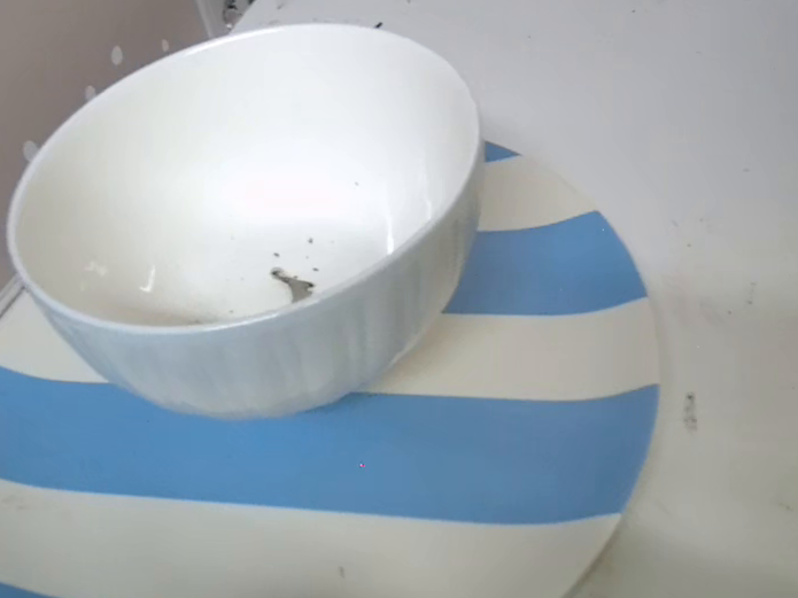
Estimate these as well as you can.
[request] Need depth of the white bowl at (271, 168) from the camera. Tell me briefly.
[reply] It's roughly 24.6 centimeters from the lens.
[request] Determine the physical width of the white bowl at (271, 168). Tell me briefly.
[reply] I'd say 11.0 centimeters.
[request] What's the distance from my viewpoint to the striped plate at (263, 579)? Tell me briefly.
[reply] 18.8 centimeters.
